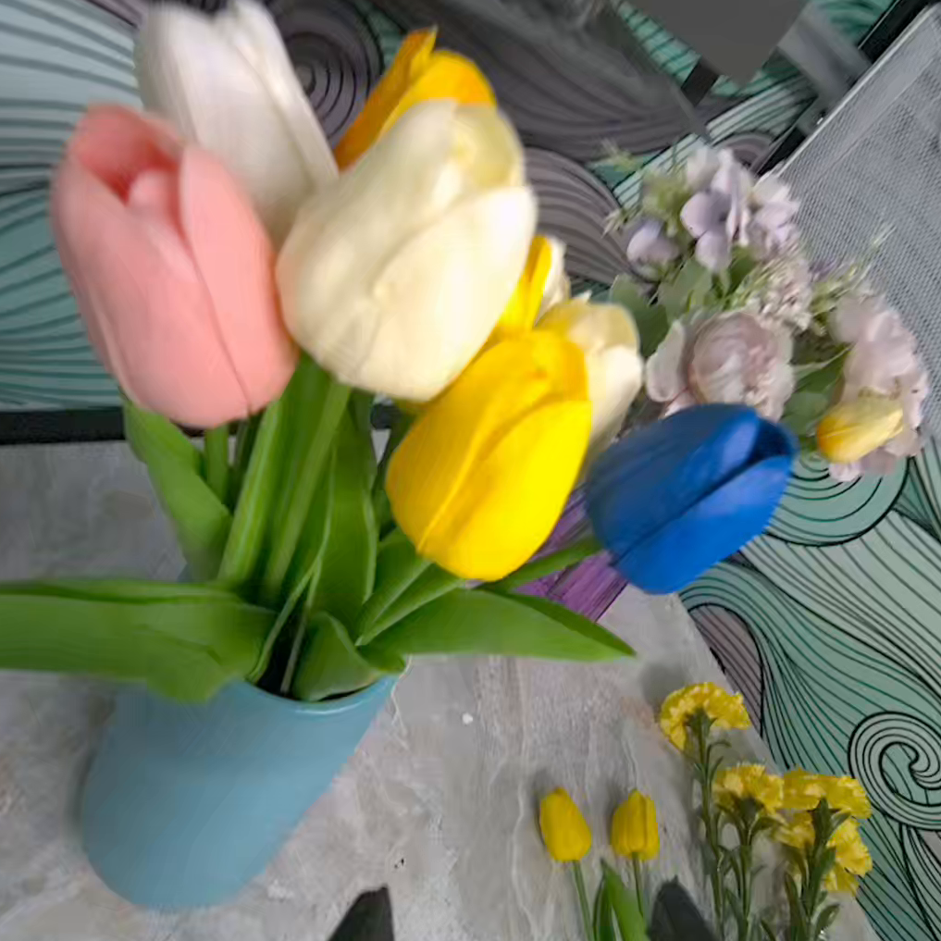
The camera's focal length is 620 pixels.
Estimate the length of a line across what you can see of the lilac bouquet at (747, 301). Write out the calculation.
Physical size ≈ 18.3 cm
Edge pixels: (628, 256), (924, 369)
Size in the image = √((924 − 628)² + (369 − 256)²) = 317 px
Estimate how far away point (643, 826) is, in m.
0.465
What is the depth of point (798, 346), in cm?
37.4
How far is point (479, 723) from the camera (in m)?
0.466
